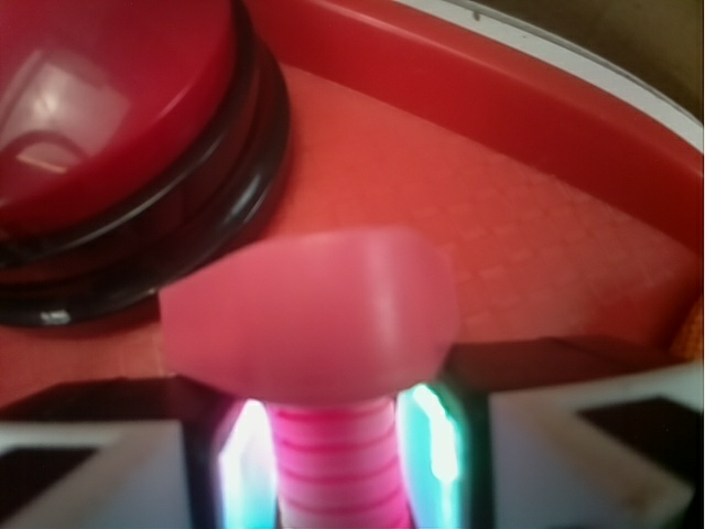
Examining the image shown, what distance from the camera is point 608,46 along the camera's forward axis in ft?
0.395

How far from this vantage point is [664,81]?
0.119 meters

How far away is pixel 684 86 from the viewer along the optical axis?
4.56 inches

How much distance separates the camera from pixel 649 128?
0.081 metres

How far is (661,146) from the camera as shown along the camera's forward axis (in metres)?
0.081

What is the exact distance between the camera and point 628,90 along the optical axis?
0.387 feet
